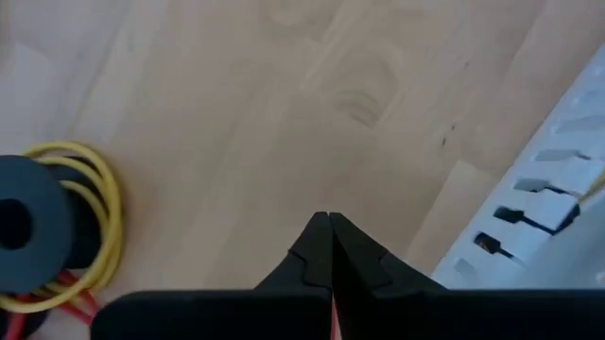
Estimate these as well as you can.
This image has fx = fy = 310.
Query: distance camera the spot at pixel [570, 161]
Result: ~12.6 cm
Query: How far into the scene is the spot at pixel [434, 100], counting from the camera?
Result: ~14.6 cm
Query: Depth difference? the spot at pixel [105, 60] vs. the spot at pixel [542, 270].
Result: ~4.0 cm
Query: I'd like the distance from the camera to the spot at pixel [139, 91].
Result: ~16.9 cm
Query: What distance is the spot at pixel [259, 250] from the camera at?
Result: ~16.1 cm
